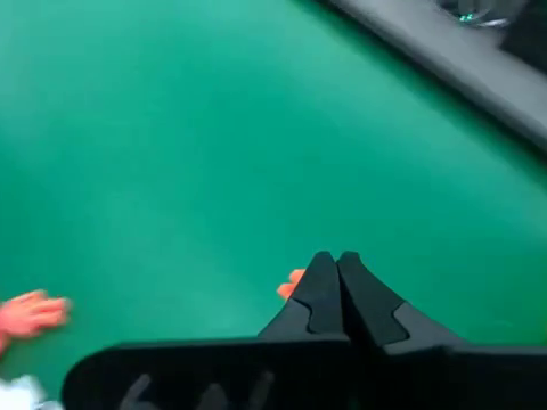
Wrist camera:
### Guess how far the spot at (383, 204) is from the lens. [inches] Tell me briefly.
Looking through the camera, the spot at (383, 204) is about 10.5 in away.

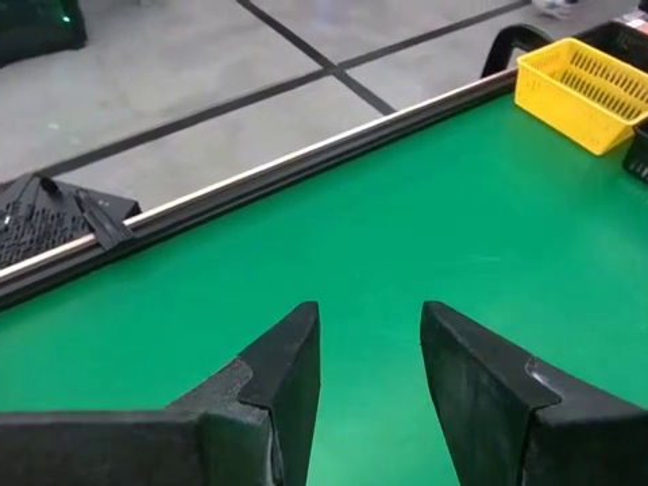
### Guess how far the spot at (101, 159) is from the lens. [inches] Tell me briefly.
Looking through the camera, the spot at (101, 159) is about 75.6 in away.

